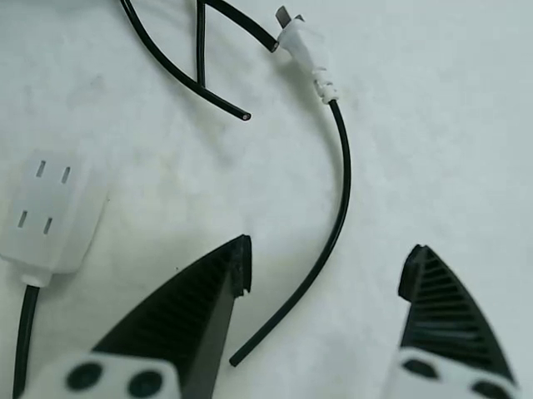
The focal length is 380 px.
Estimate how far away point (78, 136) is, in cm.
18.6
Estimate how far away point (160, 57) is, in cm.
18.5
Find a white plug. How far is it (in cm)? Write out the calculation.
Pixel: (56, 207)
Edges: (25, 282), (77, 157)
Span in pixels = √((77 - 25)² + (282 - 157)²) = 135 px
Physical span ≈ 5.6 cm
Distance = focal length · physical span / span in pixels = 380 · 5.6 / 135 = 15.8 cm
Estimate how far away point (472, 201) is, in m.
0.164
